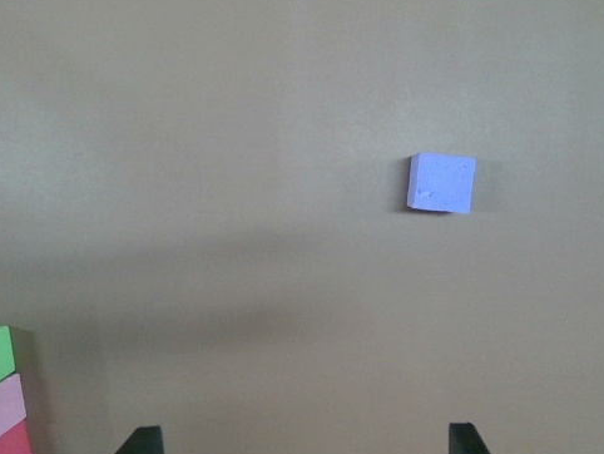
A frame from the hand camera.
Give the pixel coordinates of a lone purple block.
(444, 182)
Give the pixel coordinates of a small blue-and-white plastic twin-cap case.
I don't see the small blue-and-white plastic twin-cap case anywhere in the frame.
